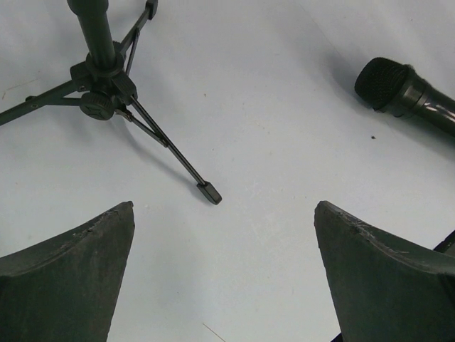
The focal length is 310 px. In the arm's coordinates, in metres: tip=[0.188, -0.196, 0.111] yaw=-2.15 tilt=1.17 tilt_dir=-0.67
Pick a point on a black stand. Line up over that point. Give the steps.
Black stand: pixel (100, 80)
Spot straight below the gripper: (197, 231)
Offset right in the picture ≈ -0.074 m
Offset up in the picture ≈ 0.087 m
Picture right, in the arm's axes = (cos(yaw), sin(yaw)) = (cos(-2.15), sin(-2.15)) = (-0.547, -0.837)
Picture up, in the arm's axes = (-sin(yaw), cos(yaw)) = (0.837, -0.547)
Move = offset right × picture right + offset up × picture up = -0.074 × (-0.547, -0.837) + 0.087 × (0.837, -0.547) = (0.113, 0.014) m
Goal = tip + move = (0.188, -0.196) + (0.113, 0.014) = (0.301, -0.182) m
Length of the move = √(0.113² + 0.014²) = 0.114 m
Lined up to begin with (within 0.02 m)? 0.114 ≥ 0.02, so no
